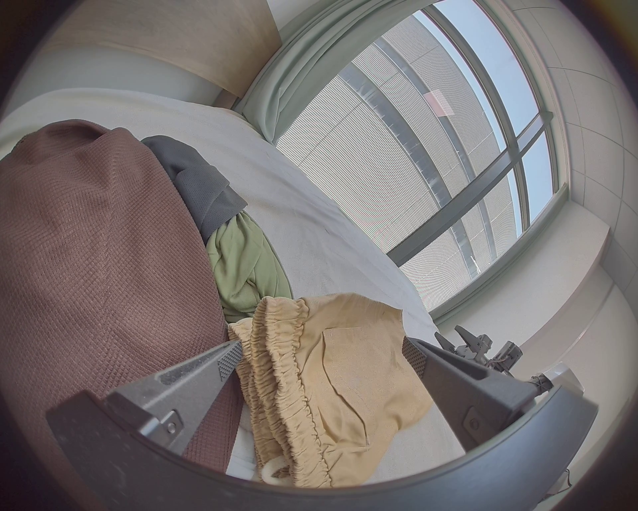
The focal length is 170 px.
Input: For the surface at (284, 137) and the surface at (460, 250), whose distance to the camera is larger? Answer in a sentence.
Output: Checking the surface at (284, 137) against the surface at (460, 250), the farther from the camera turns out to be the surface at (460, 250).
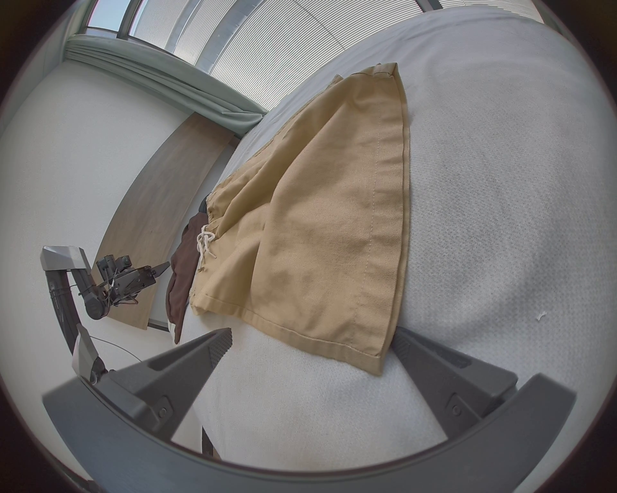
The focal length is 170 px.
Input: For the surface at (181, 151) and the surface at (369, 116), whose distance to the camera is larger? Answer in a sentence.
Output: Checking the surface at (181, 151) against the surface at (369, 116), the farther from the camera turns out to be the surface at (181, 151).
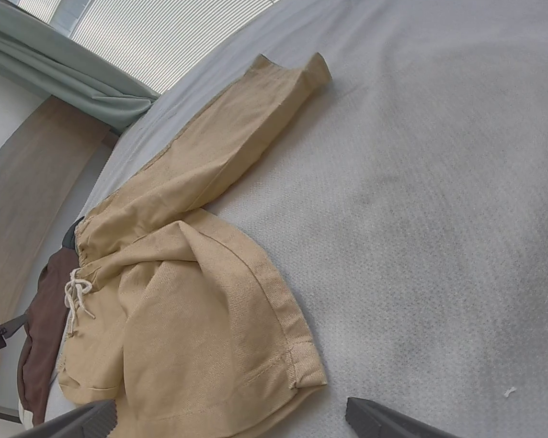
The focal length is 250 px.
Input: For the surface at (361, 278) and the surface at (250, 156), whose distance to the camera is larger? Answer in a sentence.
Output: Checking the surface at (361, 278) against the surface at (250, 156), the farther from the camera turns out to be the surface at (250, 156).
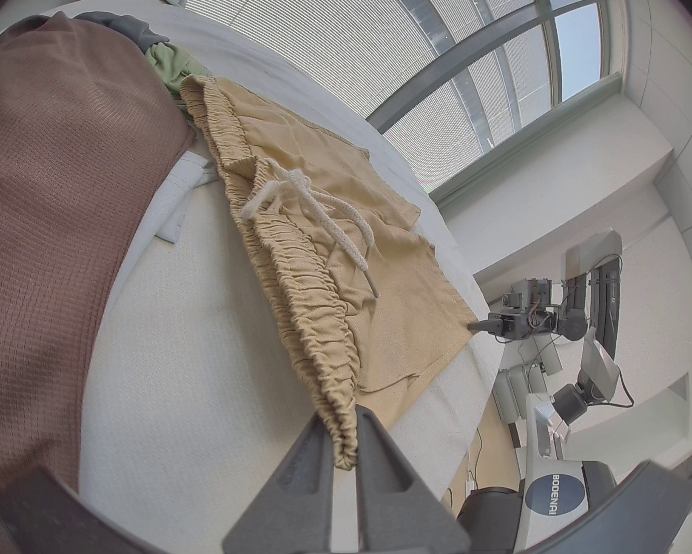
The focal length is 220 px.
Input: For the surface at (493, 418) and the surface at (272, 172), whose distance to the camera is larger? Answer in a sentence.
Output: Checking the surface at (493, 418) against the surface at (272, 172), the farther from the camera turns out to be the surface at (493, 418).
